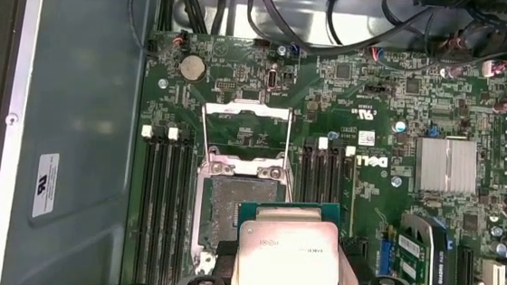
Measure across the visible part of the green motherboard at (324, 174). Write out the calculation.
Real size ≈ 29.9 cm
Edge pixels: (134, 159), (505, 190)
Size in the image = √((505 − 134)² + (190 − 159)²) = 372 px
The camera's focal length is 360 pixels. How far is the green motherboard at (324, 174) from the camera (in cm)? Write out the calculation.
Depth = focal length × real size / size in the image = 360 × 29.9 / 372 = 28.9 cm
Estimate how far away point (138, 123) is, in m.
0.290
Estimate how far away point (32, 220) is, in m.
0.169
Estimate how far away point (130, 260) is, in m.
0.278
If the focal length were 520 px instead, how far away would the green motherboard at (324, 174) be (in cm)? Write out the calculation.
Depth = focal length × real size / size in the image = 520 × 29.9 / 372 = 41.8 cm
